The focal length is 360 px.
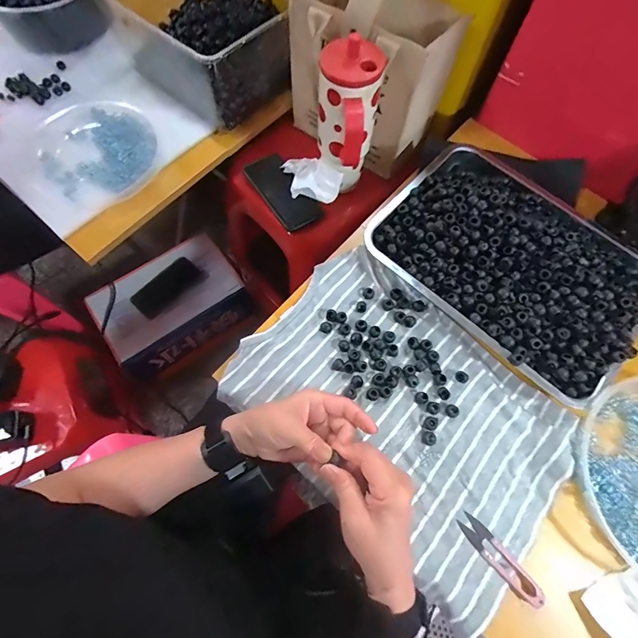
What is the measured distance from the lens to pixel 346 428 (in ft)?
1.252

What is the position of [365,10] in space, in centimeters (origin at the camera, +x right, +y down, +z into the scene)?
(6.2, -40.7, 47.7)

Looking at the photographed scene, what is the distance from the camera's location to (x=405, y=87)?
20.78 inches

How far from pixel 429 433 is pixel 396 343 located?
0.116 meters

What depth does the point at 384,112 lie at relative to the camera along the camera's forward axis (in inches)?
22.31

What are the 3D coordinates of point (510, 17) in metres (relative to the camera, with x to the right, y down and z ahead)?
(0.279, -0.440, 0.527)

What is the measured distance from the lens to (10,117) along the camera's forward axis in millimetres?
625

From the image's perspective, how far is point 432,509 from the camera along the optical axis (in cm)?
40.2

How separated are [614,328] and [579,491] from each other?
0.194m

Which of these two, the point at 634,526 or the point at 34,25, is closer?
the point at 634,526

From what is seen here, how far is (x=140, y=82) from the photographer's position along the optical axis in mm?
675

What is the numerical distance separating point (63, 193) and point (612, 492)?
86.4cm

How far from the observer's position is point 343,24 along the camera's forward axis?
49.9 centimetres

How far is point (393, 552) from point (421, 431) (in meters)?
0.149

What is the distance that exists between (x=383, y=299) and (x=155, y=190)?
412 millimetres

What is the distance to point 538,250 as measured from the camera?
44.7cm

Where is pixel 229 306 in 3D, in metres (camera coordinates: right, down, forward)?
(-0.220, -0.031, 0.892)

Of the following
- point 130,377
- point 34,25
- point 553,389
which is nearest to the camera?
point 553,389

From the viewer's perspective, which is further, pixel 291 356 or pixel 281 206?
pixel 281 206

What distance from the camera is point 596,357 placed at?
1.412 ft

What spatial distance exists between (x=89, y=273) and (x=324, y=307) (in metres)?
0.871

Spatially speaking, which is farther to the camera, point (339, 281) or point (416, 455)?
point (339, 281)

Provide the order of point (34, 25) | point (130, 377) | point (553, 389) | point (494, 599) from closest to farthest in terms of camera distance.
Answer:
point (494, 599) < point (553, 389) < point (34, 25) < point (130, 377)
